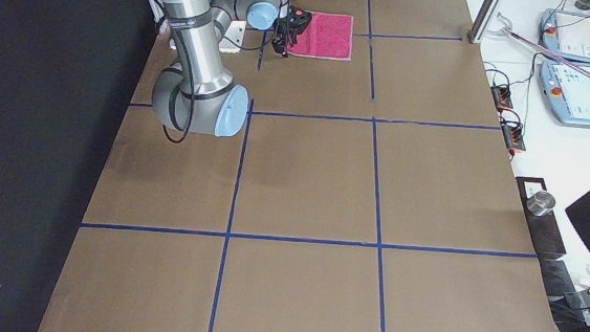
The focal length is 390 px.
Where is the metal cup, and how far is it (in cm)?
(540, 203), 108.6 cm
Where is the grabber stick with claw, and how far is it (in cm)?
(509, 31), 162.8 cm
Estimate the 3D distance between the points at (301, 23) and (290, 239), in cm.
65.5
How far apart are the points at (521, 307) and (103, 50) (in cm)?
138.2
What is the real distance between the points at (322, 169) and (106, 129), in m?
0.759
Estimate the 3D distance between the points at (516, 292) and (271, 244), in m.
0.610
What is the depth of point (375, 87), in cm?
131.8
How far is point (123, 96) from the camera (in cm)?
140.5
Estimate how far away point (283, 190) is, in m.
1.097
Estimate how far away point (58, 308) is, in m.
0.922
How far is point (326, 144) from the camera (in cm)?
118.9
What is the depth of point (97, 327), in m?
0.900
